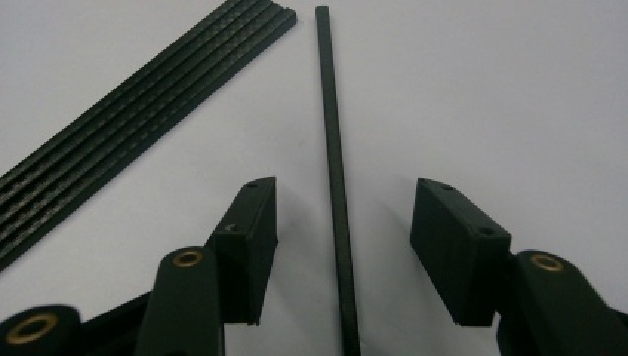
(1) Point to a thin black rod.
Solution: column 335, row 171
(2) Say which is nearer to the lens: the surface at column 437, row 192 or the surface at column 258, row 140.
Solution: Pretty sure it's the surface at column 437, row 192.
